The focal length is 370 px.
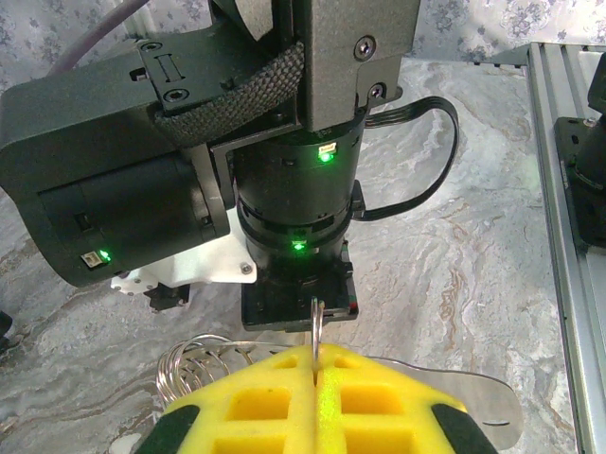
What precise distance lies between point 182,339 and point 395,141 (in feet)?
1.050

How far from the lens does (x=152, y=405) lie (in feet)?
0.894

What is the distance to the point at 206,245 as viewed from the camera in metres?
0.209

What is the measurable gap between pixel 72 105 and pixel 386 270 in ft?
0.898

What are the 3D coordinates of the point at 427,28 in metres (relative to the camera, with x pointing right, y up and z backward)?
(0.200, 0.331, -0.613)

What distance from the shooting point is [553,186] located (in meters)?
0.382

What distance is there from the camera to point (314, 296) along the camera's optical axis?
209mm

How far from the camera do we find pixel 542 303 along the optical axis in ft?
0.991

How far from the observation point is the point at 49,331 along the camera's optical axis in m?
0.317

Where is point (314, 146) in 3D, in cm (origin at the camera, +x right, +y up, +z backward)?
(0.3, 2.9, -13.4)

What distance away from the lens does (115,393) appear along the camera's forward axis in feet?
0.917

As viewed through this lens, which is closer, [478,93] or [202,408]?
[202,408]

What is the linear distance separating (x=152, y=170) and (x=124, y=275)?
9.7 cm

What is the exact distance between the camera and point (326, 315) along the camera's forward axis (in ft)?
0.689

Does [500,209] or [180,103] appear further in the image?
[500,209]

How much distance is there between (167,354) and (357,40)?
0.907ft

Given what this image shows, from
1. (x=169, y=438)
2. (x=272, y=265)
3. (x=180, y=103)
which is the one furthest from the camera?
(x=272, y=265)
